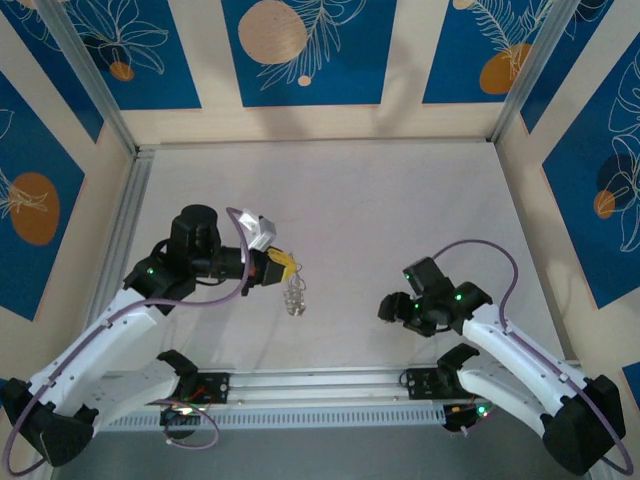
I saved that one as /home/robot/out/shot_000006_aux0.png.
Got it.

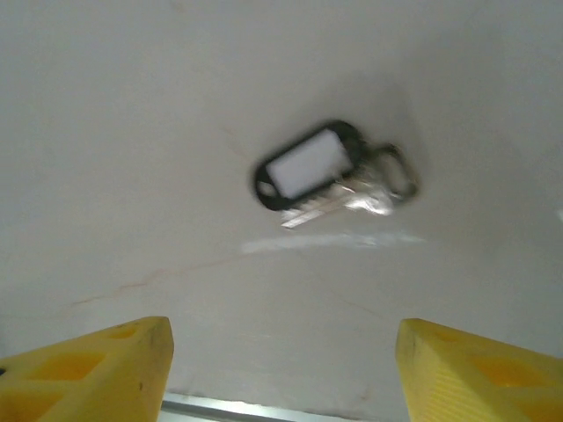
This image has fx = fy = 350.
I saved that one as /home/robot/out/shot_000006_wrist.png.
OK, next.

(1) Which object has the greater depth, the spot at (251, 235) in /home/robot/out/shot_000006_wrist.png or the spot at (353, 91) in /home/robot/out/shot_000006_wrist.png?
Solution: spot at (251, 235) in /home/robot/out/shot_000006_wrist.png
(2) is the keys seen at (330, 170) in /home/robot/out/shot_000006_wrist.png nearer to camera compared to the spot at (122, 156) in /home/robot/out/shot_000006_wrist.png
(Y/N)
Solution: Y
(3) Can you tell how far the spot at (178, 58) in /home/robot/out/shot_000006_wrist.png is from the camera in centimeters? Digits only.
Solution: 13.4
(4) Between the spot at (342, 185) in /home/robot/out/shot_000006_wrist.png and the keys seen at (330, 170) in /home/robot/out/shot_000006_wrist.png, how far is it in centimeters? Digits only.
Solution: 0.7
